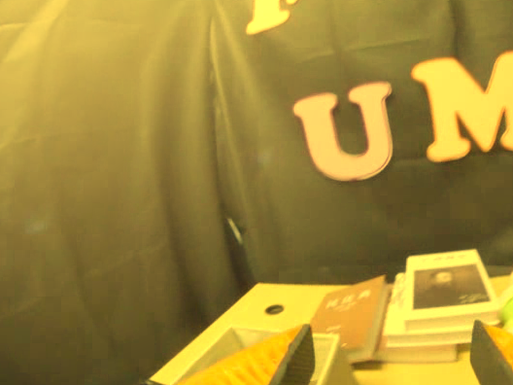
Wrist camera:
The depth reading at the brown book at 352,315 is 0.559 meters.
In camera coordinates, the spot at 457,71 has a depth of 0.640 meters.
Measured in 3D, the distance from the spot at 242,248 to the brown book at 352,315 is 0.608 meters.
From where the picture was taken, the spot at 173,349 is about 0.871 meters away.
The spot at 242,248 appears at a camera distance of 1.121 meters.
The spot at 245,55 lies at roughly 1.001 meters from the camera.
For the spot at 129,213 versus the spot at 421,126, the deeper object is the spot at 129,213.
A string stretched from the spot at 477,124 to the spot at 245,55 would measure 0.774 meters.
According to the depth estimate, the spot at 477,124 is 0.640 meters from the camera.
